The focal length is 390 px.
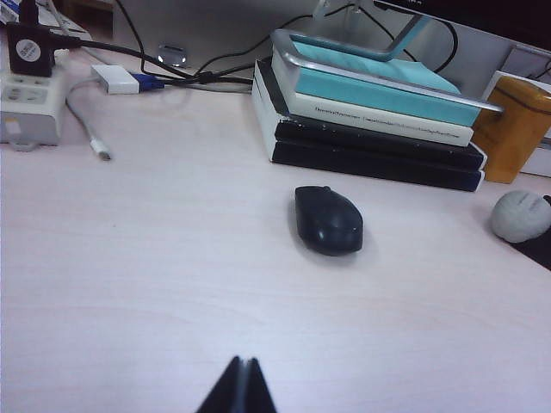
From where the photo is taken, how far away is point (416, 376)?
0.268 m

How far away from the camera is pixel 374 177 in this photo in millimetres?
497

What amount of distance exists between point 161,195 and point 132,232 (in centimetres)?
5.7

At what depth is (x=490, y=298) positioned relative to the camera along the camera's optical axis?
1.178 feet

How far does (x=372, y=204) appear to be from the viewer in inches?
17.45

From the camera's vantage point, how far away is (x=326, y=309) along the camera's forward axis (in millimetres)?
296

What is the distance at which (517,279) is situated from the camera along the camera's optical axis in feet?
1.305

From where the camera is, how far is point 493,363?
296mm

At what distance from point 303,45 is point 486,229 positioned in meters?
0.340

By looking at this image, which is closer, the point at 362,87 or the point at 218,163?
the point at 218,163

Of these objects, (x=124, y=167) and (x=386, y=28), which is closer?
(x=124, y=167)

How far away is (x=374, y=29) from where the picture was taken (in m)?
0.634

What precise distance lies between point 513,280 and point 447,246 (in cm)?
6.9

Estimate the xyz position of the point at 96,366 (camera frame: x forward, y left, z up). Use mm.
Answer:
(217, 103, -88)

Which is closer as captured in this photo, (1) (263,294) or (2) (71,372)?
(2) (71,372)

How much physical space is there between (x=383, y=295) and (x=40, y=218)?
0.274m

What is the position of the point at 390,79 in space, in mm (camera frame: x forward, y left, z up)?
(496, -136, 162)

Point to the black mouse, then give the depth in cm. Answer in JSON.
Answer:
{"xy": [327, 219], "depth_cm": 33.7}

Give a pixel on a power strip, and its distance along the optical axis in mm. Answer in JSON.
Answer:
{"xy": [30, 103], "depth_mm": 354}
